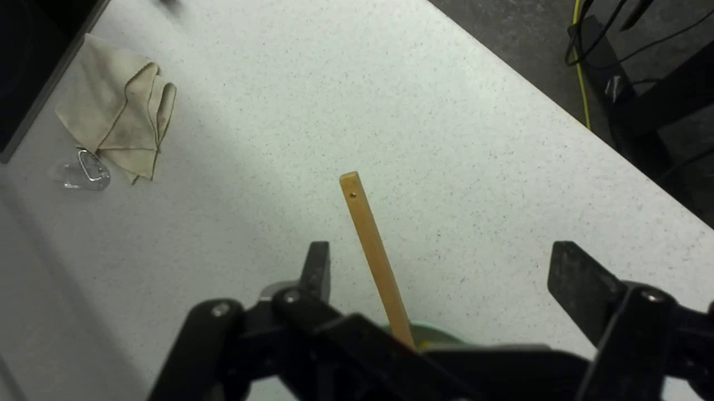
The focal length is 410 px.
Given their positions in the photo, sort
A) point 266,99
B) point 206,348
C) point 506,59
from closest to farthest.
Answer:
point 206,348, point 266,99, point 506,59

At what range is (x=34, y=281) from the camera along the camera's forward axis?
575mm

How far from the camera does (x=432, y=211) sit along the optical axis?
409mm

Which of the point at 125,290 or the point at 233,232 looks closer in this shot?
the point at 233,232

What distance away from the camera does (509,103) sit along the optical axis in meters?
0.386

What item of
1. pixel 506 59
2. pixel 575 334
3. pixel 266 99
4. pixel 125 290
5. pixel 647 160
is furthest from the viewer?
pixel 506 59

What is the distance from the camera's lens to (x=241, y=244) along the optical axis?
19.14 inches

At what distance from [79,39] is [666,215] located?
733 millimetres

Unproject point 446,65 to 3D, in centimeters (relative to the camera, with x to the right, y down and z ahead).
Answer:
(8.8, -13.5, 40.8)

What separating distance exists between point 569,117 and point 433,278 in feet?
0.643

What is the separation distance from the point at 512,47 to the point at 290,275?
102.2cm

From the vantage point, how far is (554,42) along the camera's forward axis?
1137 millimetres

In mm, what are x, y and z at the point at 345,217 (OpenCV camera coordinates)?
(-14, 18, 441)

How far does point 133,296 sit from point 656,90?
0.964 meters

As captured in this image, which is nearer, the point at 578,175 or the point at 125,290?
the point at 578,175

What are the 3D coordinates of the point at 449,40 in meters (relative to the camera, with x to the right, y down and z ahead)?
(0.091, -0.159, 0.407)

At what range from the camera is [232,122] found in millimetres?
492

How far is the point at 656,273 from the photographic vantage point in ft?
1.120

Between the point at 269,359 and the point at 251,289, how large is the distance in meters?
0.384

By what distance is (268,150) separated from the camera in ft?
1.560

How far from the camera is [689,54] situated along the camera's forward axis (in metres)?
1.040

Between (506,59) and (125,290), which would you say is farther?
(506,59)

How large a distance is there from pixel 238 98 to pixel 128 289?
29.7 centimetres
